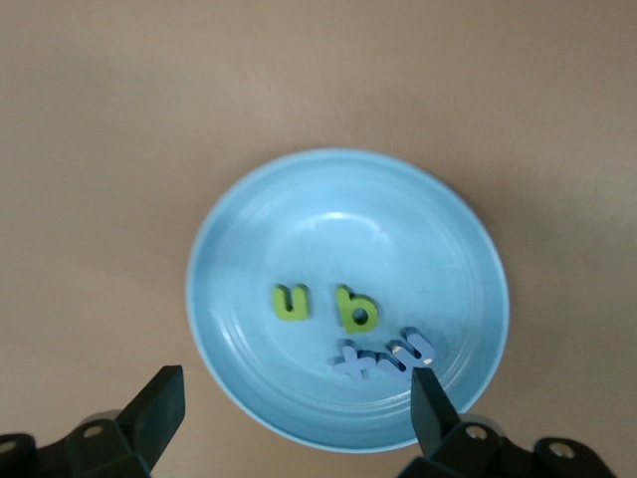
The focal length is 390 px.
Which direction and how far sideways to align the fingertips with the small green foam letter at x=291, y=304? 0.4 inches to the left
How far do I shift left or right to line up with the blue plate at x=321, y=219? 0.4 inches to the right
Along the gripper's pointing direction, how far is the fingertip plane from the small green foam letter at x=291, y=304? 3.9 inches
How far forward is the blue plate at x=321, y=219, measured from the fingertips along where the gripper points? 3.4 inches
Looking through the gripper camera, what's the vertical distance between the gripper's aim line and the small green foam letter at x=291, y=304? 0.5 inches up
